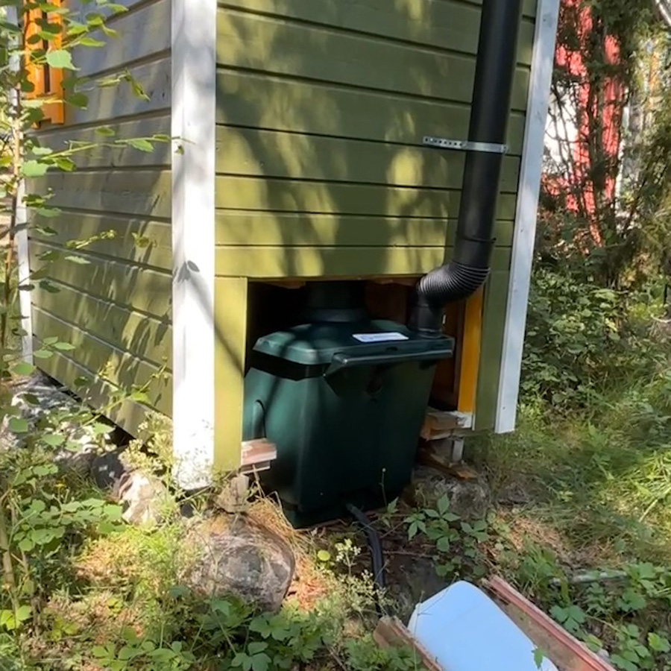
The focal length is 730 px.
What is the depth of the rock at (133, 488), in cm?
271.1
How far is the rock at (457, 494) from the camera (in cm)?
310.0
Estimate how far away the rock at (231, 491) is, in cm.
259.4
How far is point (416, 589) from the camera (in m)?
2.699
